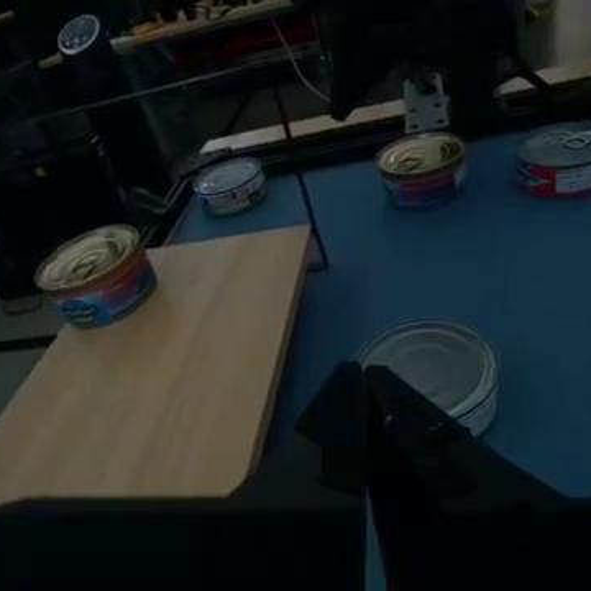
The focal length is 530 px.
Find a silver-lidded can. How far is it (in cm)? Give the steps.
Pixel: (230, 181)
Opposite edges: (199, 196), (265, 177)
Apparent size = √((265 − 199)² + (196 − 177)²) = 69 px
Real size ≈ 7.7 cm
Depth = focal length × real size / apparent size = 530 × 7.7 / 69 = 59.1 cm
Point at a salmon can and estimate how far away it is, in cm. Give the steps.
Pixel: (424, 158)
Opposite edges: (380, 170), (463, 170)
Apparent size = 463 − 380 = 83 px
Real size ≈ 7.8 cm
Depth = focal length × real size / apparent size = 530 × 7.8 / 83 = 49.8 cm
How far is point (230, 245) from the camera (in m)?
0.46
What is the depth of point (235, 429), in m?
0.29
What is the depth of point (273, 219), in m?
0.57
